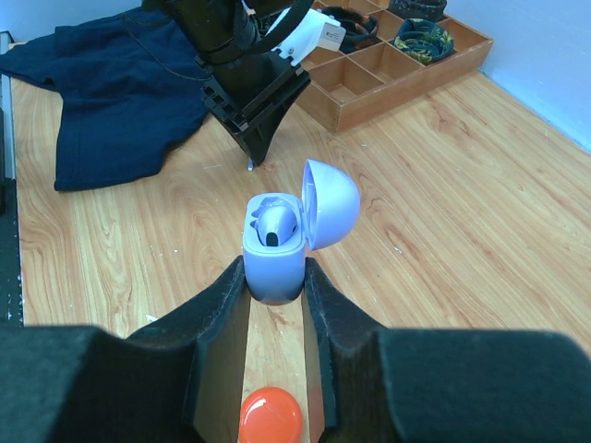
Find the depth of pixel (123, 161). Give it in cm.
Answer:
41.9 cm
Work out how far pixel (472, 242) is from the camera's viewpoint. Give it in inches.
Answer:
15.6 in
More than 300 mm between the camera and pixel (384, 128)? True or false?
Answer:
true
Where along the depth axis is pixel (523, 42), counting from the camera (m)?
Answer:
0.569 m
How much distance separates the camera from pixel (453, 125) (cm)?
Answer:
52.1 cm
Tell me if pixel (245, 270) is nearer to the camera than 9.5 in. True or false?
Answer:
true
